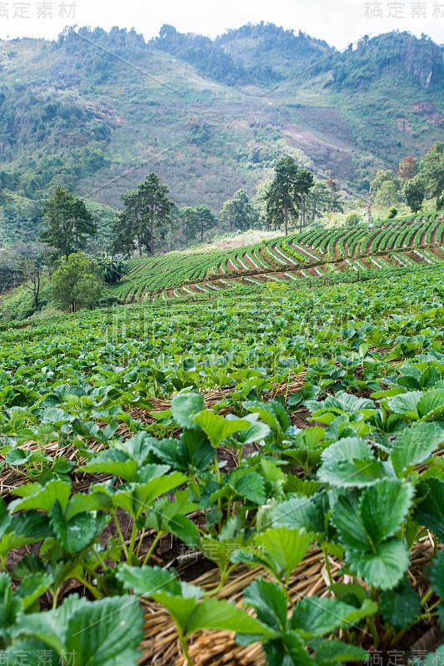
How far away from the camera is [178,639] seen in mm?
582

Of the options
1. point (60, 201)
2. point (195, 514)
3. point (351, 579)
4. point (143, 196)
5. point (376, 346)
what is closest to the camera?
point (351, 579)

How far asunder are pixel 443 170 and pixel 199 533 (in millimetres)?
67201

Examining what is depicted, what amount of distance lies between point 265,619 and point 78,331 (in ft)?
28.2

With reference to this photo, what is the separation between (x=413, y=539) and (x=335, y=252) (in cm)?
3488

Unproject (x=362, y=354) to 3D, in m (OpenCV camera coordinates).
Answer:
(0.76, 0.12, 1.83)

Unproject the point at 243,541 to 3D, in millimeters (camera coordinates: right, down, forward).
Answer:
(43, 416, 669)

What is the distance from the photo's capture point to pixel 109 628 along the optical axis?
0.46 meters

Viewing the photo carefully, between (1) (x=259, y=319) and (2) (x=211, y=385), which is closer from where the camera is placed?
(2) (x=211, y=385)

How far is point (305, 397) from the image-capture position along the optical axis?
1.48 metres

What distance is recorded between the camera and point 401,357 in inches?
78.9

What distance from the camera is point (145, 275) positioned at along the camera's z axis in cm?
3997

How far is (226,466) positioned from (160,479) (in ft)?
2.16

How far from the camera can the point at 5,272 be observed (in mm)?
39438

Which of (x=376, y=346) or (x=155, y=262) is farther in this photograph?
(x=155, y=262)

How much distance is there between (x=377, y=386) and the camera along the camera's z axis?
1.55 metres

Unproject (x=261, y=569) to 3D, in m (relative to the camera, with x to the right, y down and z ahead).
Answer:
(0.08, 0.50, 0.71)

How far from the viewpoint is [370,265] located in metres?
28.1

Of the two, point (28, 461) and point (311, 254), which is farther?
point (311, 254)

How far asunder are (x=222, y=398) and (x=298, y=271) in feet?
97.5

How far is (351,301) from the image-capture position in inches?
206

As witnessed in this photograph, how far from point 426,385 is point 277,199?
53.2m

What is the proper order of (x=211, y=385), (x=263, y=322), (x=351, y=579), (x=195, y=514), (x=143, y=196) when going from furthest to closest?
(x=143, y=196) → (x=263, y=322) → (x=211, y=385) → (x=195, y=514) → (x=351, y=579)
